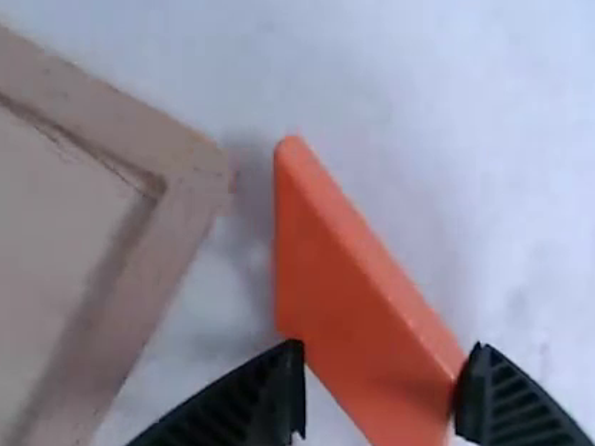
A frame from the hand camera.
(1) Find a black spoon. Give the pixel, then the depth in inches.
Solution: This image doesn't seem to have a black spoon in it.
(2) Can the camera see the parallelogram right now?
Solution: yep
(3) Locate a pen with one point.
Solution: I can't answer that: there isn't a pen in the photo.
